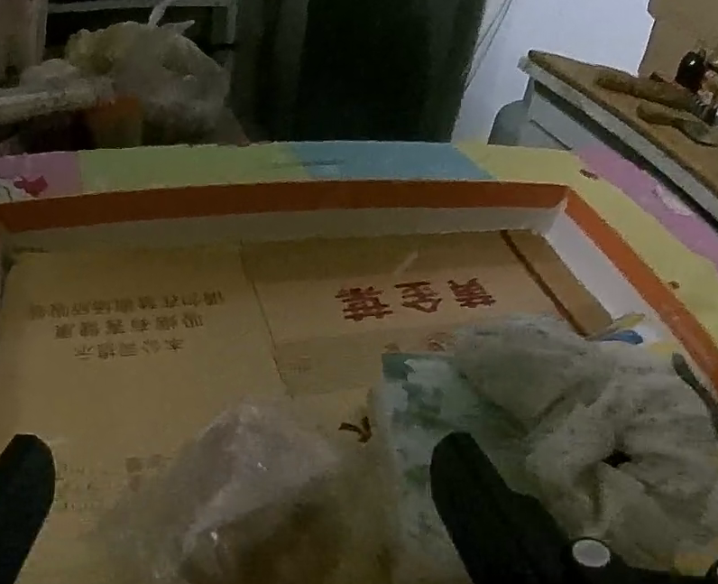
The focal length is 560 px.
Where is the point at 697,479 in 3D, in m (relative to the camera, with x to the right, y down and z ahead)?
(0.112, 0.058, 0.146)

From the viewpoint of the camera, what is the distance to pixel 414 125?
2.090 m

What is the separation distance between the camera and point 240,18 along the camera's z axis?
5.848ft

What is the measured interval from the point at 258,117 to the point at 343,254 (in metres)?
1.922

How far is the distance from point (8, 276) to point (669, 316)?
0.304 meters

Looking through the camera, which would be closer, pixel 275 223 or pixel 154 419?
pixel 154 419

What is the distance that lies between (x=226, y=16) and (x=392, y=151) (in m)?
1.614

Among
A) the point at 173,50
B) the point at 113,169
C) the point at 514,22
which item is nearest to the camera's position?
the point at 113,169

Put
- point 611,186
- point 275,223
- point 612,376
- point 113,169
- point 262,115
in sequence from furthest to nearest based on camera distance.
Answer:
point 262,115 > point 611,186 > point 113,169 > point 275,223 > point 612,376

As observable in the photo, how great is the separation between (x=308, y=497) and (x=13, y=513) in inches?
2.50

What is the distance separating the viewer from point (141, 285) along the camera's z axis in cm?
21.2

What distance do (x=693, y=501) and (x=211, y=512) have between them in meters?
0.146

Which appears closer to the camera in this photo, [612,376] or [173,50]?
[612,376]

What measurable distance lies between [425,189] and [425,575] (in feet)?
0.597

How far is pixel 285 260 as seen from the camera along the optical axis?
0.242 metres

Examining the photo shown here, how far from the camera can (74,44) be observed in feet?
3.788

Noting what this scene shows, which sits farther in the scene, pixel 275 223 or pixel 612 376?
pixel 275 223

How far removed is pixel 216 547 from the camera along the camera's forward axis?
0.107m

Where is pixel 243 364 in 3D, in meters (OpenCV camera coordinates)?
(-0.041, 0.026, 0.194)

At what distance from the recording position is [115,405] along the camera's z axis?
168mm

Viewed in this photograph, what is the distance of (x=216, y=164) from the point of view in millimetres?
309

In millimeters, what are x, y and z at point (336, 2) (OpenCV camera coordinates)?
(-36, -925, 1609)

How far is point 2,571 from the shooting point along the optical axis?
0.069 m
